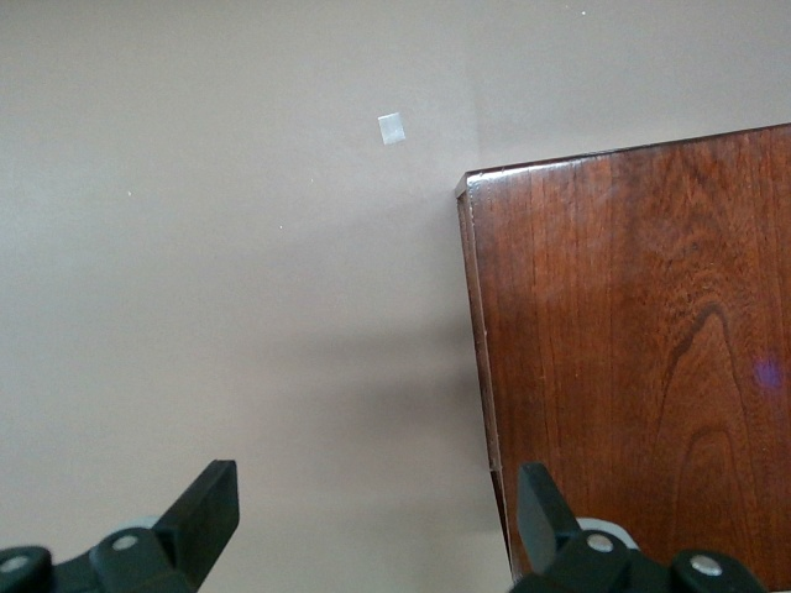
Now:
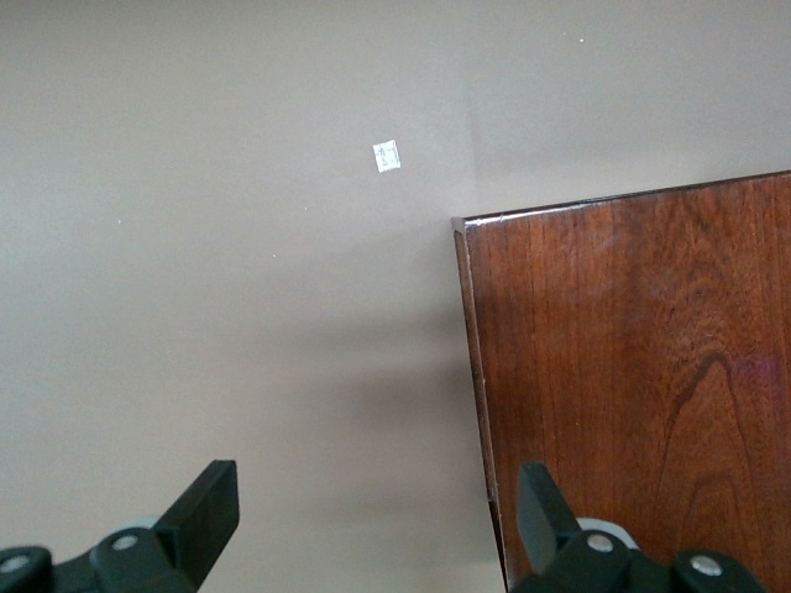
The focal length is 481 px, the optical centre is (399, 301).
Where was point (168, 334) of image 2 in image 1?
[177, 304]
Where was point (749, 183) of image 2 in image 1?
[745, 136]
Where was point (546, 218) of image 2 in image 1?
[547, 171]
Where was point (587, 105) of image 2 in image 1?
[589, 77]
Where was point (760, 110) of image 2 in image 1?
[761, 81]
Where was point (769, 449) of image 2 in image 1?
[764, 400]
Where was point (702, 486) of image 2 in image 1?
[699, 437]
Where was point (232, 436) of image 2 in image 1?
[239, 406]
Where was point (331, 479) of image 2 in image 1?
[336, 449]
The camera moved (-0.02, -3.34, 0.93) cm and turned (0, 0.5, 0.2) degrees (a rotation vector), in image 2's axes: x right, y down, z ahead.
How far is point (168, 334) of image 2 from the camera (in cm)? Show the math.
In image 1: (177, 304)
Lens distortion: small
Corrected for the turn = (177, 304) rotated by (0, -0.5, -0.2) degrees = (172, 305)
Parallax in y = 305 - 334 = -29 px
Pixels from centre = 305 - 301 = 4 px
Depth = (focal length · move down - pixels from centre · move ahead) / parallax = (481 · (-3.34) - 4 · 0.93) / (-29) = (-1606.54 - 3.72) / (-29) = -1610.26 / (-29) = 55.5 cm
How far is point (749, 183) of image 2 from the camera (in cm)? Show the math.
In image 1: (745, 136)
Lens distortion: small
Corrected for the turn = (745, 136) rotated by (0, -0.5, -0.2) degrees = (738, 136)
Parallax in y = 136 - 183 = -47 px
Pixels from centre = 136 - 301 = -165 px
Depth = (focal length · move down - pixels from centre · move ahead) / parallax = (481 · (-3.34) - (-165) · 0.93) / (-47) = (-1606.54 - (-153.45)) / (-47) = -1453.09 / (-47) = 30.9 cm
